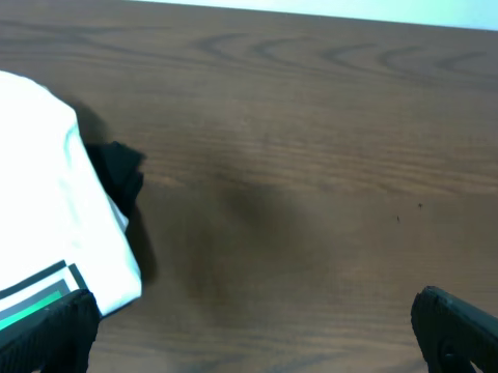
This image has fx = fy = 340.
Q1. Is the white T-shirt located at (16, 187) beyond where the jaws end up after a 30 cm advance along their pointing direction?
A1. No

Q2. left/right distance from the fingertips to the white T-shirt located at (16, 187)
[centimetres] Positive means left.
A2. +20.1

Q3. In the approach direction, what's the distance between the fingertips and the dark garment located at (119, 170)? [centimetres]
A3. 27.6

